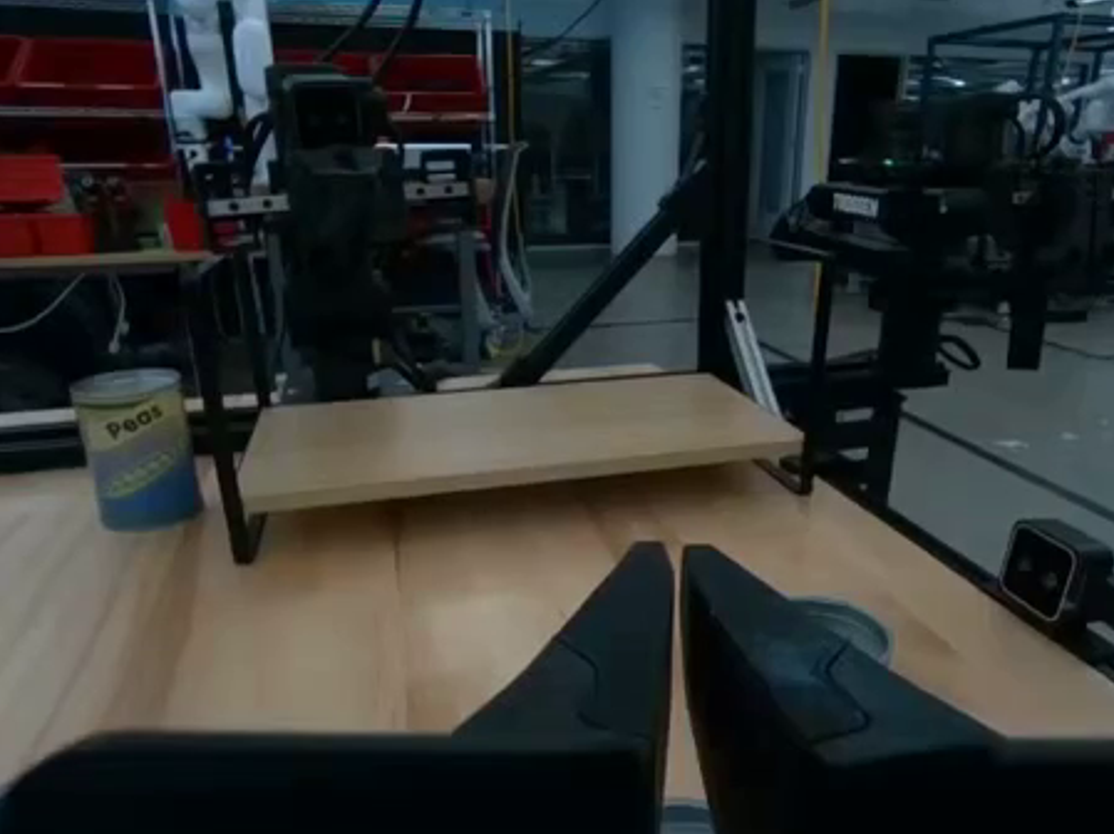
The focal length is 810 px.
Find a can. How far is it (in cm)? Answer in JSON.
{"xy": [132, 425], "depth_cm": 53.2}
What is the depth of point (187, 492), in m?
0.572
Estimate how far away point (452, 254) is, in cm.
314.4
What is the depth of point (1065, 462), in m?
3.041
